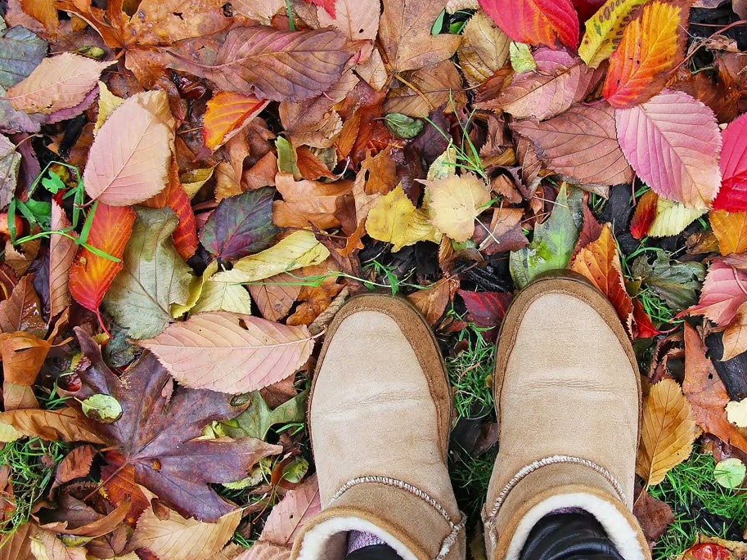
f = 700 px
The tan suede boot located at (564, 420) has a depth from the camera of 49.4 cm.
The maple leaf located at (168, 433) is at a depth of 51.4 cm.
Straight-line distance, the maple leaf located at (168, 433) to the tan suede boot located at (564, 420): 29.0 cm.
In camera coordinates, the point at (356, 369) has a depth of 51.9 cm.
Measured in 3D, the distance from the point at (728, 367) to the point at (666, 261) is 9.1 cm.
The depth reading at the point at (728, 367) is 51.5 cm.
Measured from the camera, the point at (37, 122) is 49.4 cm away.
